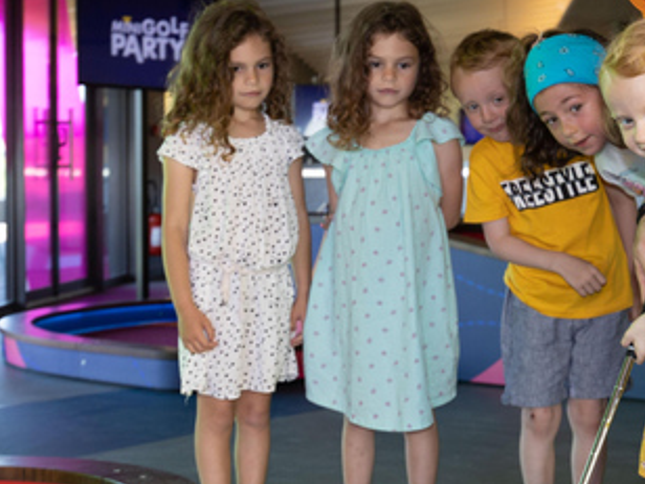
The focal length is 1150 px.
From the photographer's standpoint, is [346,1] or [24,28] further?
[346,1]

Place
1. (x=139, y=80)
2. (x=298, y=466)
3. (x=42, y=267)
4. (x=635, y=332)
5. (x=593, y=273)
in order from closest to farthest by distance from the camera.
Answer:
(x=635, y=332) < (x=593, y=273) < (x=298, y=466) < (x=139, y=80) < (x=42, y=267)

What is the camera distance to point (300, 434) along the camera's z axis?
4.02 m

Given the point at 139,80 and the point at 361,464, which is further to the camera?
the point at 139,80

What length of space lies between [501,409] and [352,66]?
2.29 meters

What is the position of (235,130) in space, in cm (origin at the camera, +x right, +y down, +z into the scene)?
(-19, -26, 269)

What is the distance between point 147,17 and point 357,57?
528cm

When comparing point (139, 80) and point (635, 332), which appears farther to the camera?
point (139, 80)

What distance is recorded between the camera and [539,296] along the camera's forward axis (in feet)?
8.31

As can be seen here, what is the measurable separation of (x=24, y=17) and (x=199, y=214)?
6443 mm

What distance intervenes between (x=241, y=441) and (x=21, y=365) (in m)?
3.34

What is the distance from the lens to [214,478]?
2620mm

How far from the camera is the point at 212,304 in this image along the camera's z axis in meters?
2.63

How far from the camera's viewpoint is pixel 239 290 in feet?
8.68

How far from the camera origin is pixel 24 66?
875 cm

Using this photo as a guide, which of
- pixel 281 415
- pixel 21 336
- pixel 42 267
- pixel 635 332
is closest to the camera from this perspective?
pixel 635 332

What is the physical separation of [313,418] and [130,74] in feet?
12.6

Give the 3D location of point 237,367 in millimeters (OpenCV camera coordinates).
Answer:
(-183, 278, 2597)

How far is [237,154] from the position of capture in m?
2.67

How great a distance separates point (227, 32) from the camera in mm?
2613

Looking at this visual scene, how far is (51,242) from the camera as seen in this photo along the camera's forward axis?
966 cm

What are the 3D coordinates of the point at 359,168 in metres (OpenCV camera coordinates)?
(0.09, -0.17, 2.63)

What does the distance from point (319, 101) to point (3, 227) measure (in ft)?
39.7
